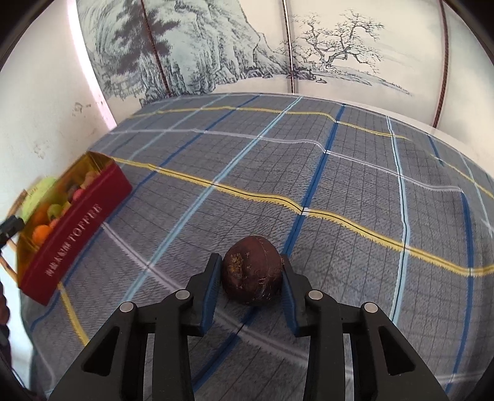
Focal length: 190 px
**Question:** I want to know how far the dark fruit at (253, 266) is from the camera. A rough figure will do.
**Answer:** 0.10 m

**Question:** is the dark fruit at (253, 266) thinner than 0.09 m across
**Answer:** Yes

